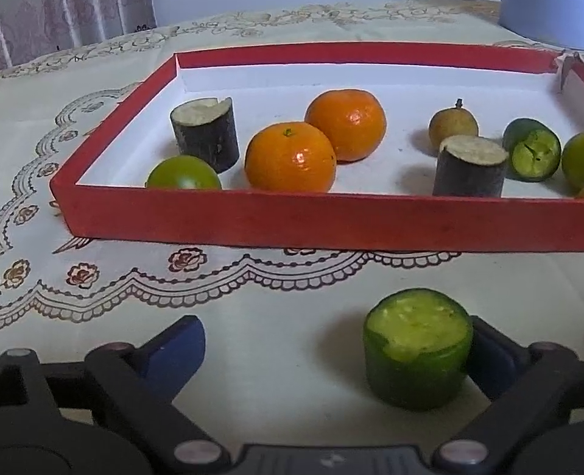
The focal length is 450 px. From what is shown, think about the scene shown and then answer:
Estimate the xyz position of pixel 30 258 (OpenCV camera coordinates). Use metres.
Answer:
(-0.138, 0.013, 0.212)

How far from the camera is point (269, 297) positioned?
0.183 metres

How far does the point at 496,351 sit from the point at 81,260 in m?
0.185

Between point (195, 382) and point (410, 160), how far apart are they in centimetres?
16.6

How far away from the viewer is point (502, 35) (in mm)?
444

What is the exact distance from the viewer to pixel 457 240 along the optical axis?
0.183 meters

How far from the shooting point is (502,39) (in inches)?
16.92

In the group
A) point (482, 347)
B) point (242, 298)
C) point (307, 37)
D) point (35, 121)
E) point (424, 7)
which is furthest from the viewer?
point (424, 7)

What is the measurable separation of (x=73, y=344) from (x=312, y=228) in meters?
0.111

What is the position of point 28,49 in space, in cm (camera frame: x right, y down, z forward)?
(-57.7, -39.0, 80.3)

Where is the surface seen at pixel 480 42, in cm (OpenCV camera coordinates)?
(19.7, -20.5, 42.2)

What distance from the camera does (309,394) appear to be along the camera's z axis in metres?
0.147

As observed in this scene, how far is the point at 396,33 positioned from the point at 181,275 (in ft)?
1.226

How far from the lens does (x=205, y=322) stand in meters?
0.174

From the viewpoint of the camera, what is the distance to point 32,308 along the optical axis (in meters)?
0.185

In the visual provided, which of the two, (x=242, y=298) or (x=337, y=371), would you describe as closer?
(x=337, y=371)

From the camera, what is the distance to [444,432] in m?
0.130

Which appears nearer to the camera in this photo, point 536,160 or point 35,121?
point 536,160

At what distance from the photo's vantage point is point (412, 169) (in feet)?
0.786

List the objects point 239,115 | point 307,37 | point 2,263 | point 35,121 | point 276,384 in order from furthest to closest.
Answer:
point 307,37, point 35,121, point 239,115, point 2,263, point 276,384

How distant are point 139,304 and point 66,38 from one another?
1055mm

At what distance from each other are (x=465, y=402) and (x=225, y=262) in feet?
0.380

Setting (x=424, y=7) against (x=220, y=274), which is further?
(x=424, y=7)
